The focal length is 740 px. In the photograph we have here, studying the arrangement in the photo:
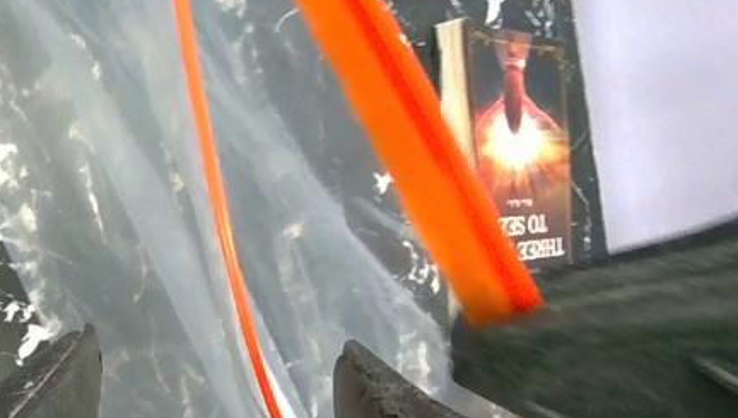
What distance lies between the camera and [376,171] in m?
0.48

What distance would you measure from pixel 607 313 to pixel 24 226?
269 millimetres

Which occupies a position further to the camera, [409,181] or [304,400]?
[304,400]

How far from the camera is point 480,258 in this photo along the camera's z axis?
126mm

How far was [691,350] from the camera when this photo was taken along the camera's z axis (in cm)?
12.2

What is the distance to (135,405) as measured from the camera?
0.35 metres

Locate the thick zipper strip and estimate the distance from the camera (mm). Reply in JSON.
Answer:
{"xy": [366, 63], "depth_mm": 114}

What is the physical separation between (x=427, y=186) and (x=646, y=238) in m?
0.62

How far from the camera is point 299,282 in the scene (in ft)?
1.41

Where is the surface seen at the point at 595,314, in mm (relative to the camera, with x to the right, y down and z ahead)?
(35, 17, 125)

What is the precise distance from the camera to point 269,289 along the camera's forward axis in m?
0.41

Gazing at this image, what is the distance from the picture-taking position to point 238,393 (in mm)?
393

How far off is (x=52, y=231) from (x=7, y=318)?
4.5 cm

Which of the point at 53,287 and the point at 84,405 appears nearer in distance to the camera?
the point at 84,405

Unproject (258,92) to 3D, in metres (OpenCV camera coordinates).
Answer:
(-0.062, -0.065, 0.413)

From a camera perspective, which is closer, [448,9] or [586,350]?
[586,350]

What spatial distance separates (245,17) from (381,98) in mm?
313

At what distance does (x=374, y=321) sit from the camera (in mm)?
473

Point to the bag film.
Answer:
(76,132)
